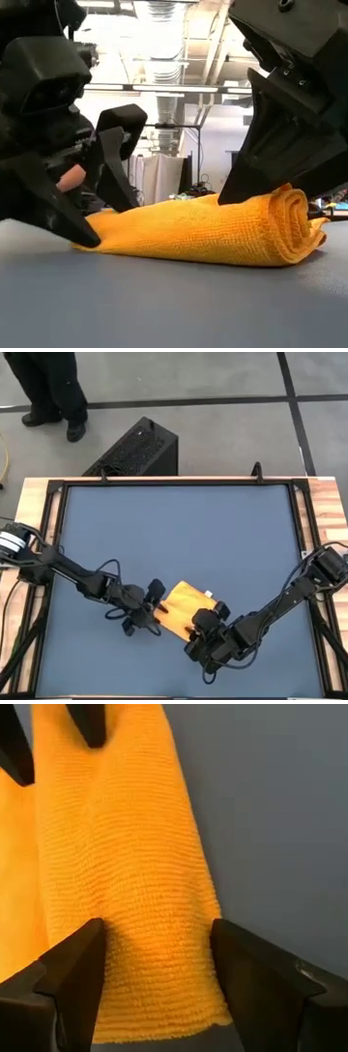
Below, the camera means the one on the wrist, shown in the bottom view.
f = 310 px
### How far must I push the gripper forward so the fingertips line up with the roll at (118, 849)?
0.016 m.

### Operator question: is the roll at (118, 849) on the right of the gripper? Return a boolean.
False

